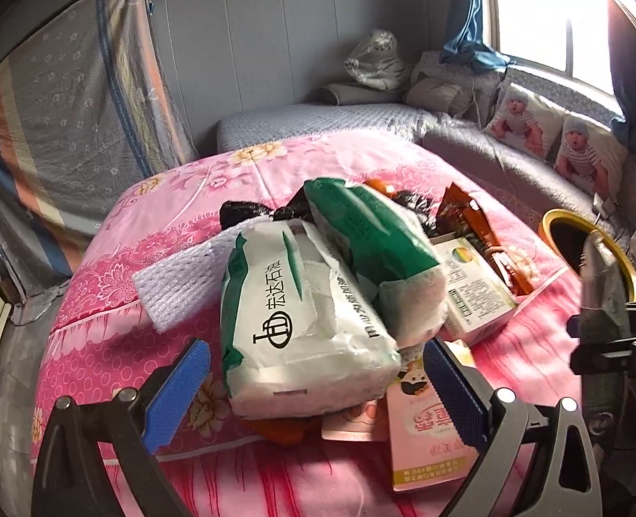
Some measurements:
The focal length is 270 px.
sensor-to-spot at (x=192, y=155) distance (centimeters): 133.7
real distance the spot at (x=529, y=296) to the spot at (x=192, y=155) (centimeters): 160.9
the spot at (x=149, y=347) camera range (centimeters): 20.4
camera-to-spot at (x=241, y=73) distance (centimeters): 145.1
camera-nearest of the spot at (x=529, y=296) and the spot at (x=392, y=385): spot at (x=392, y=385)
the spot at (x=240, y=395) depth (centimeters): 10.9
